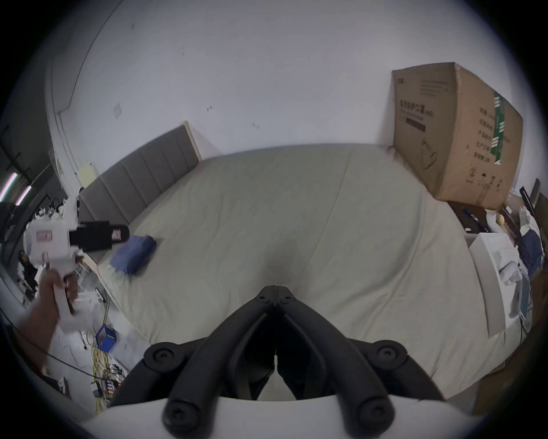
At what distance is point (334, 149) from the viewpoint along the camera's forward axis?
828mm

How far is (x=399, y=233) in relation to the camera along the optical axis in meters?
0.340

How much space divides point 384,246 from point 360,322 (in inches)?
7.61

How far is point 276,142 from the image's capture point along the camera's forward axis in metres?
1.056

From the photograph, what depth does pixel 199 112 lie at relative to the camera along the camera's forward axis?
39.62 inches

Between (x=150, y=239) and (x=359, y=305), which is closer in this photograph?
(x=359, y=305)

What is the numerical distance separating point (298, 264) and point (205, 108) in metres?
1.264

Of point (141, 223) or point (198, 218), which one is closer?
point (198, 218)

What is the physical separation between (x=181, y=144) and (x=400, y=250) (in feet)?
4.707

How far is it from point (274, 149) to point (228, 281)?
35.36 inches

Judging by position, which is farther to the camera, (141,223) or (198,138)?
(198,138)

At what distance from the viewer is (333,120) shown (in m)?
0.841

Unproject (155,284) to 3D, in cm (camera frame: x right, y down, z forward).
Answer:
(-34.7, 19.0, 37.1)

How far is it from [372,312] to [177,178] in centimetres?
131.2

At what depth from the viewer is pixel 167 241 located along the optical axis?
508mm

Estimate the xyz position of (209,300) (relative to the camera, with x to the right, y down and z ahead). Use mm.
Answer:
(-146, 181, 319)

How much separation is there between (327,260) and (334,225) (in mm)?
115

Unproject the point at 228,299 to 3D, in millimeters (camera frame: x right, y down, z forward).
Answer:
(-97, 172, 315)

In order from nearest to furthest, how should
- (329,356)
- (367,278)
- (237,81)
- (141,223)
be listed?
(329,356) → (367,278) → (141,223) → (237,81)

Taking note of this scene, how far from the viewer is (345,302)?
0.263 meters

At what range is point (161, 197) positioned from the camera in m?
0.878

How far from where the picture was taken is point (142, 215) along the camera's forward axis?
75.1 centimetres

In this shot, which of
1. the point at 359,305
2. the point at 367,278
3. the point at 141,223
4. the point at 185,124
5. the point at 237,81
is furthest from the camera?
the point at 185,124
